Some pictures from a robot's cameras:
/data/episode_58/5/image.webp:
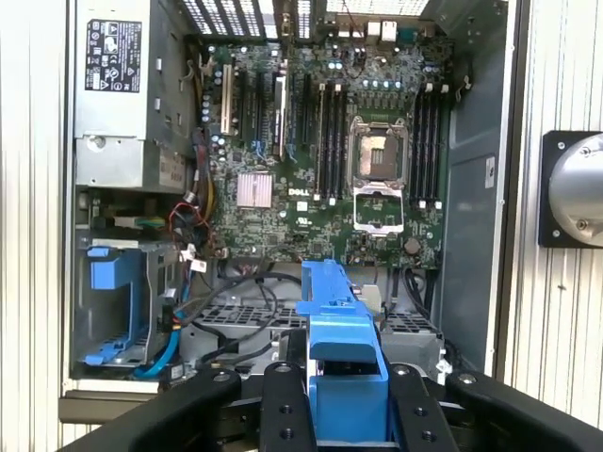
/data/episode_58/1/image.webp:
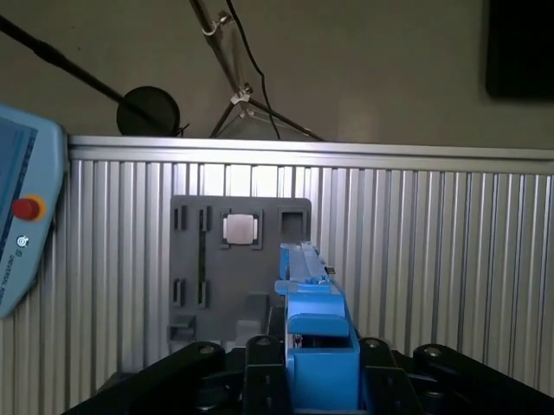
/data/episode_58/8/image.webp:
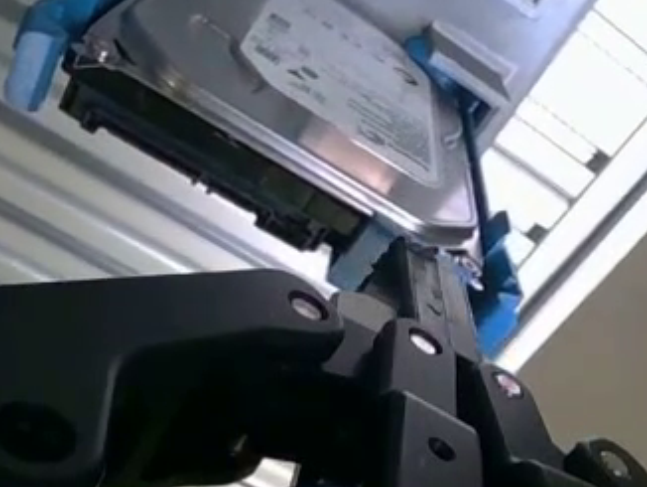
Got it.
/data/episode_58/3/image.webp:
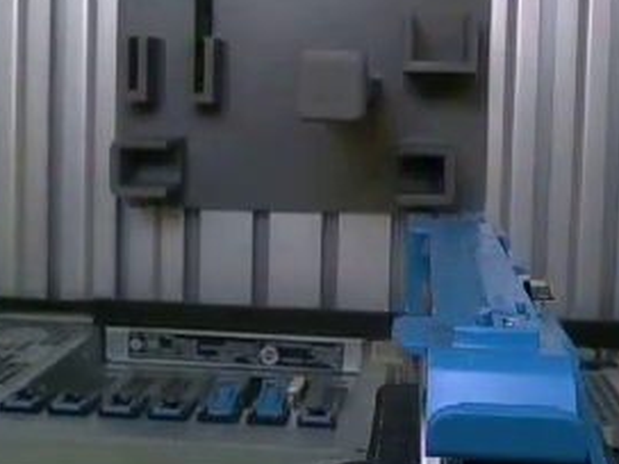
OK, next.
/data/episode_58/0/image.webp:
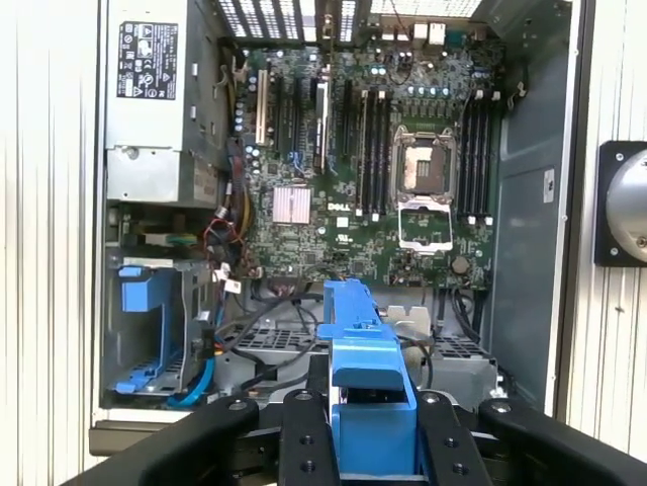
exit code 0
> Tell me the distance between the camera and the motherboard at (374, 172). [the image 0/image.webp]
around 489 mm
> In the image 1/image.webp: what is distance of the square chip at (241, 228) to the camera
around 487 mm
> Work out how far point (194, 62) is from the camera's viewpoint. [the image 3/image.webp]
around 487 mm
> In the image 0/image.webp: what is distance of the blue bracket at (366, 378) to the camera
around 110 mm
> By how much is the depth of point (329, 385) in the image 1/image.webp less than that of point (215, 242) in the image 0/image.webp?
330 mm
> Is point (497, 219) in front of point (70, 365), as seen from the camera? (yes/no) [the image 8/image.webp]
no
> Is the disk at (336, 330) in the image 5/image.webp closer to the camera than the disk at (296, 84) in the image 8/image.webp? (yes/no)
yes
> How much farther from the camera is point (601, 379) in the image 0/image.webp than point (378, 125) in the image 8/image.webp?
329 mm
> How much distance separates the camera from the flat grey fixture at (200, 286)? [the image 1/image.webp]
around 490 mm
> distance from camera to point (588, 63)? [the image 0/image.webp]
around 339 mm
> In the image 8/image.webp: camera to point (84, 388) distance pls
around 79 mm
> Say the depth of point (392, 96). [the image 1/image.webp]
around 1291 mm
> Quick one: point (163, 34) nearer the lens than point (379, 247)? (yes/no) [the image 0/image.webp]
yes
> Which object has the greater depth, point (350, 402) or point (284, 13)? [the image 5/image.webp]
point (284, 13)
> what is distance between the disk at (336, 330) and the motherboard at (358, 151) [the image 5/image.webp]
around 401 mm
